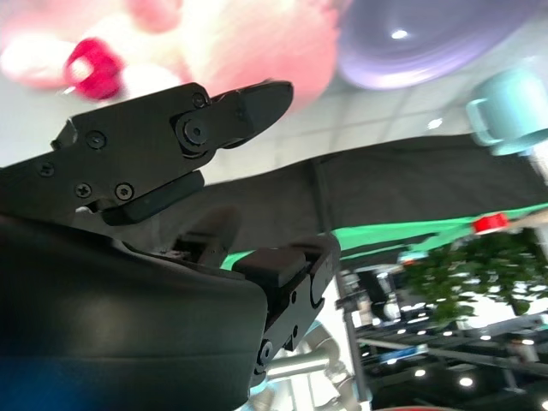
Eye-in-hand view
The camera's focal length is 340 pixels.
**For this image, determine the depth of the surface at (365, 160). Use centimeters. Digits only.**
95

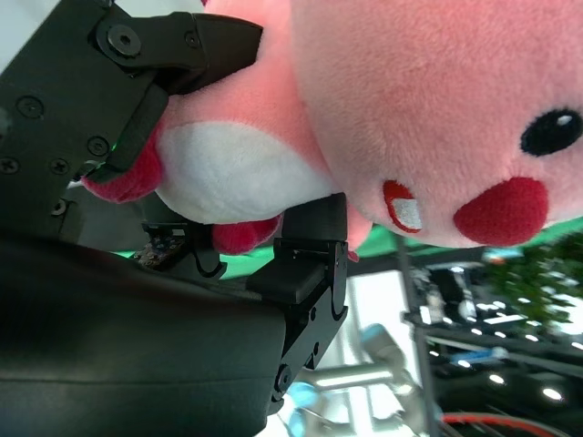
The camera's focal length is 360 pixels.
**For this image, determine the depth of the surface at (160, 360). Use centimeters. Digits only.**
6

